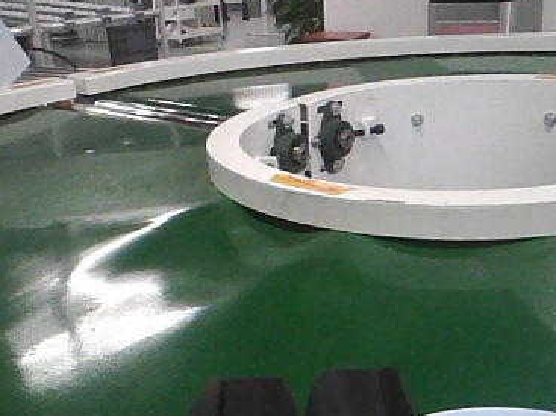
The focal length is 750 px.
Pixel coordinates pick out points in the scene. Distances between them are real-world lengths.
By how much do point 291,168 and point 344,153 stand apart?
0.124m

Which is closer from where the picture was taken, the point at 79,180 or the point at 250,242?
the point at 250,242

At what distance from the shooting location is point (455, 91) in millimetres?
1151

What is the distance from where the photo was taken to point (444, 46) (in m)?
1.642

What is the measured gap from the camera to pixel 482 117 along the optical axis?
1151 millimetres

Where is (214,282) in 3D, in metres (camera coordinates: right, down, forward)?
(-0.050, 0.059, 0.586)

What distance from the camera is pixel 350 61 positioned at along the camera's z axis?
1.620m

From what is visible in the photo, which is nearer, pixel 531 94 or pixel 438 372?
pixel 438 372

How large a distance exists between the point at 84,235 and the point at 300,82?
0.795 meters

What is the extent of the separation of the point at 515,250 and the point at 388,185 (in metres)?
0.568

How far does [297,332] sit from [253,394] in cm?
39.5

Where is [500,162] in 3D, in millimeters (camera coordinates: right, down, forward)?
(345, -70, 1154)

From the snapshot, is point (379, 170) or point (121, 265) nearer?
point (121, 265)

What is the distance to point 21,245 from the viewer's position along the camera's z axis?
68.4cm

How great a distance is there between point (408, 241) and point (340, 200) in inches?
2.70

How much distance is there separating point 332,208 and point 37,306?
25.6 cm

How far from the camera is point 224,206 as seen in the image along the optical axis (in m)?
0.755

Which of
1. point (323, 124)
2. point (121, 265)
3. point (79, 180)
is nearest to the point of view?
point (121, 265)

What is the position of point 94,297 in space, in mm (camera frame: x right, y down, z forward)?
(-139, 68, 572)

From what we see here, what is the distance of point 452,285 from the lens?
551 millimetres

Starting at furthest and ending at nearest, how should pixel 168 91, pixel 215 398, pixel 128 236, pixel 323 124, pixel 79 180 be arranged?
pixel 168 91
pixel 323 124
pixel 79 180
pixel 128 236
pixel 215 398

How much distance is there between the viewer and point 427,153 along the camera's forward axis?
1.168 m

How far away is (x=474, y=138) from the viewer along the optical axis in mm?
1159
